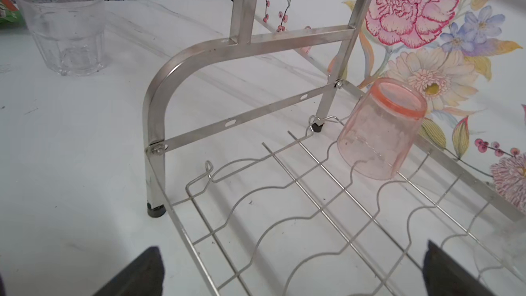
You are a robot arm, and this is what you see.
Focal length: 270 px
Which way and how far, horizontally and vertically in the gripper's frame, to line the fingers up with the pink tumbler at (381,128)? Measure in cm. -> 8.6 cm right, 3.8 cm down
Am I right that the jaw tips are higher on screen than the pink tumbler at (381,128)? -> no
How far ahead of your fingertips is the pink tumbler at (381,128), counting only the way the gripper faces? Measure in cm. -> 15.0 cm
